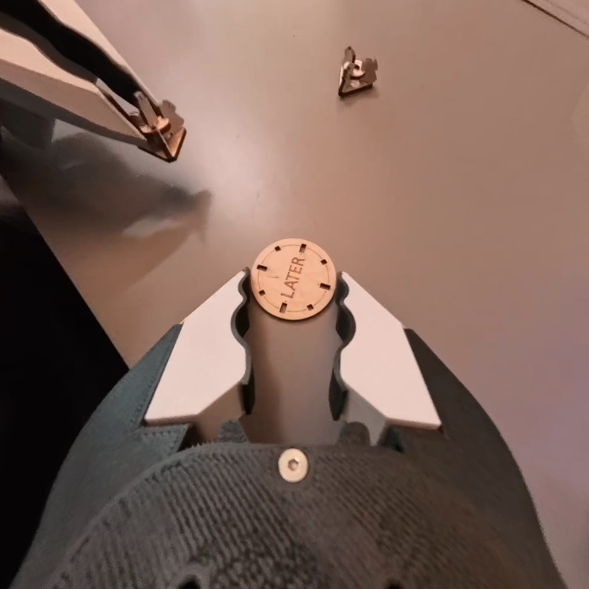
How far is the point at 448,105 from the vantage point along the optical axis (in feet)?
0.63

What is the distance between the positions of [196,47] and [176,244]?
180mm

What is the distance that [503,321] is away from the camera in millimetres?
149

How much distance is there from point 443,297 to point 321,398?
97 mm

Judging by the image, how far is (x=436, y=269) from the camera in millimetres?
158

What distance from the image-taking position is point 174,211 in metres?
0.17

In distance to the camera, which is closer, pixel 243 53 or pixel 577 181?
pixel 577 181

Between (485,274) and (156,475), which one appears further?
(485,274)

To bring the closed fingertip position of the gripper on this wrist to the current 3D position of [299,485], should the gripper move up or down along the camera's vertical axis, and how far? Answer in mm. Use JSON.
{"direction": "down", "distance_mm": 51}

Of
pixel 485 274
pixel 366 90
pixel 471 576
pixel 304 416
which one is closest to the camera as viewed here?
pixel 471 576

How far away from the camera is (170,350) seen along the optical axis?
81 mm

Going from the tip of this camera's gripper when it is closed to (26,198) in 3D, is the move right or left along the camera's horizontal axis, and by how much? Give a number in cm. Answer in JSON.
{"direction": "left", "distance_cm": 18.2}

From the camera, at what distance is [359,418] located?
0.229 ft

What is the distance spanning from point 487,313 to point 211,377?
0.534ft

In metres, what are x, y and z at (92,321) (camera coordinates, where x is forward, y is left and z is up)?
(0.156, 0.128, -0.017)

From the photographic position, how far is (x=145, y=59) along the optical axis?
203 millimetres

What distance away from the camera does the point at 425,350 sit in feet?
0.27

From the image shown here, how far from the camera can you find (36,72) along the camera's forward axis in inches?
4.09

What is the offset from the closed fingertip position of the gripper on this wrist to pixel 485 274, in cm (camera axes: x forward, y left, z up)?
(0.5, -12.1, -0.1)

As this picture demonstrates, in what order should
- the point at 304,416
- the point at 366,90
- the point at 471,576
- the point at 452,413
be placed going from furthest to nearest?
1. the point at 366,90
2. the point at 304,416
3. the point at 452,413
4. the point at 471,576

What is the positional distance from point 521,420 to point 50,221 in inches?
12.21

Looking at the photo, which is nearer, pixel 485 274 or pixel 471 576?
pixel 471 576

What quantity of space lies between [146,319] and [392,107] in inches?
9.24

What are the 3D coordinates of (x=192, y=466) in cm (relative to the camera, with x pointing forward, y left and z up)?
(4.9, 2.0, -3.5)

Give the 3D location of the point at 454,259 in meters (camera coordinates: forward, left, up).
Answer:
(0.160, -0.103, 0.022)

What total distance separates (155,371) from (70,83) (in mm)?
136

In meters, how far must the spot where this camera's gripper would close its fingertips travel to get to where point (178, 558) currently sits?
0.13
